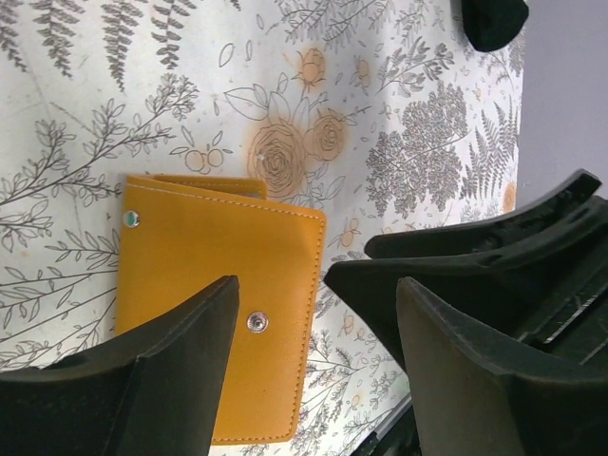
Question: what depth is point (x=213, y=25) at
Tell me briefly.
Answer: Roughly 17.8 cm.

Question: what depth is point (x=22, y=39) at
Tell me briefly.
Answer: Roughly 13.3 cm.

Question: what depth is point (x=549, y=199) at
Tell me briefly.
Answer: Roughly 19.2 cm.

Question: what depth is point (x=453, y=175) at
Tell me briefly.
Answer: Roughly 36.0 cm.

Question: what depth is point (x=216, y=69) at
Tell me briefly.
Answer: Roughly 18.2 cm.

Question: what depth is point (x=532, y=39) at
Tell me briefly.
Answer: Roughly 46.2 cm.

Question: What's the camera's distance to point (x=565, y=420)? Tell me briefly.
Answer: 4.9 cm.

